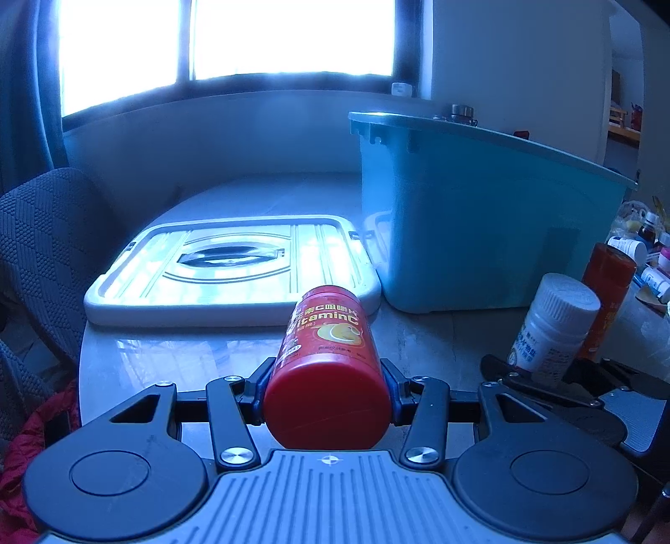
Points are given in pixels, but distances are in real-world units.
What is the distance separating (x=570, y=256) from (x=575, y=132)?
1022 millimetres

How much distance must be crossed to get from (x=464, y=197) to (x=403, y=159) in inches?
2.21

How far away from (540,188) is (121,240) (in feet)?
3.211

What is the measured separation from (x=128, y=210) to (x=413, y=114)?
3.018 feet

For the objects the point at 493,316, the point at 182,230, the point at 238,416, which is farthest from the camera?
the point at 182,230

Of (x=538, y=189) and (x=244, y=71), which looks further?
(x=244, y=71)

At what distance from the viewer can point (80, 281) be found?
597 millimetres

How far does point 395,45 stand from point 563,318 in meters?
1.007

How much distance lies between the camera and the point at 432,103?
765mm

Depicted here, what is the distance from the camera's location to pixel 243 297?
285mm

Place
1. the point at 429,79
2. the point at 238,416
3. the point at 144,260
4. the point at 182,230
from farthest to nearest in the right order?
the point at 429,79 > the point at 182,230 > the point at 144,260 > the point at 238,416

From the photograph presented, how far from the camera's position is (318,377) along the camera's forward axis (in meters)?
0.099

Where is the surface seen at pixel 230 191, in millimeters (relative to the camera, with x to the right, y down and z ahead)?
(-234, -229, 681)

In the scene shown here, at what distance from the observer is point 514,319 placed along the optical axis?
0.289 metres

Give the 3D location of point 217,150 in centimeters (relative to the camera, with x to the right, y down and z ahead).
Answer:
(-32.1, -39.4, 79.1)

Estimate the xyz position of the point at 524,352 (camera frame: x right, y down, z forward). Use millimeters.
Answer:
(139, 45, 192)

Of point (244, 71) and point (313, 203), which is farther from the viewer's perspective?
point (244, 71)

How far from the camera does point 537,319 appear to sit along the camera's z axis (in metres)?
0.182

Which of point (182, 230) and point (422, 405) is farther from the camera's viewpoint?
point (182, 230)

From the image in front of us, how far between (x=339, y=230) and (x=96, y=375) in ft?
1.136

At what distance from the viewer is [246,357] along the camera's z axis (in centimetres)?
24.0

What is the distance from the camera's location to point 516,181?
20.9 centimetres

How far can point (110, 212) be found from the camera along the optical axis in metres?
0.743
